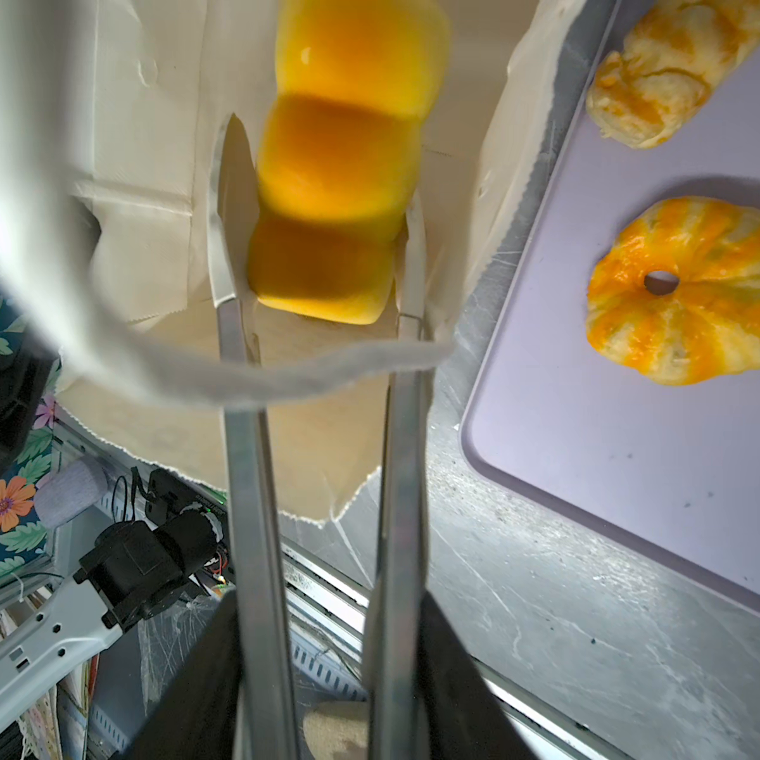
sideways offset of the lilac tray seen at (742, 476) from fingertips (meters):
right 0.281
the lilac tray forward separation from the gripper tips along the gripper's axis (meters):
0.159
